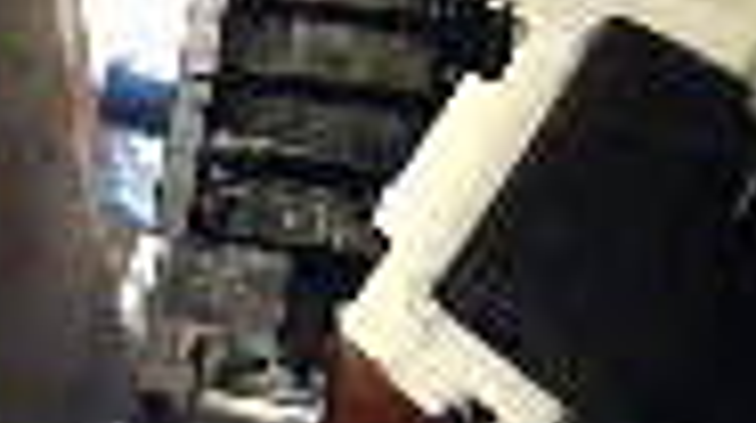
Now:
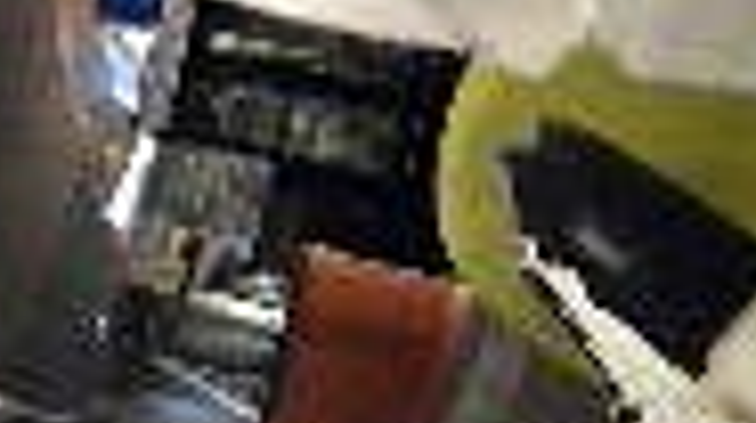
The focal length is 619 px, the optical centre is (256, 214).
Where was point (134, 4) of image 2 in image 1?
[136, 109]
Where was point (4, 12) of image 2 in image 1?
[20, 125]
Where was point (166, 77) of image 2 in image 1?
[184, 190]
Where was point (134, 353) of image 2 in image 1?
out of view
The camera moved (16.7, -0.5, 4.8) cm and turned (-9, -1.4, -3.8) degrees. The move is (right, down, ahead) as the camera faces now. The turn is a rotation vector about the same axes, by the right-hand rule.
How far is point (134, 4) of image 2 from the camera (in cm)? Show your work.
In image 1: (136, 109)
Lens distortion: too large to triangulate
Depth ≈ 354.3 cm
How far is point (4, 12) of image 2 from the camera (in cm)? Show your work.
In image 1: (20, 125)
Lens distortion: too large to triangulate
Depth ≈ 245.3 cm
